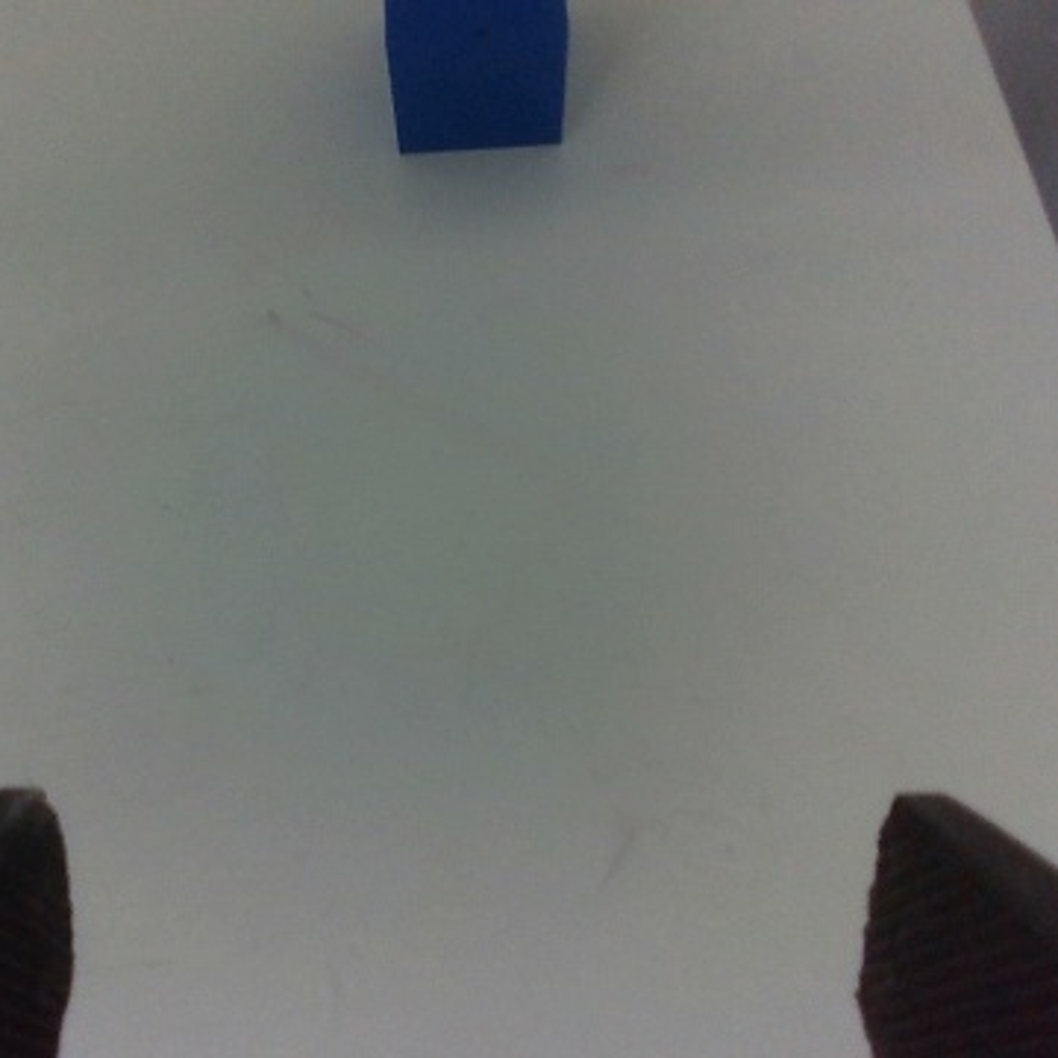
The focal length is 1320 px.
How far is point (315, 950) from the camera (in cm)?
33.3
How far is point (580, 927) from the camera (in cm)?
32.9
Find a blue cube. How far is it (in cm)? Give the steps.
Location: (477, 48)
Endpoints: (392, 76), (562, 76)
Span in the image = 562 - 392 = 170 px
Actual span ≈ 4.9 cm
Distance = focal length × actual span / span in the image = 1320 × 4.9 / 170 = 38.0 cm
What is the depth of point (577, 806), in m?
0.340
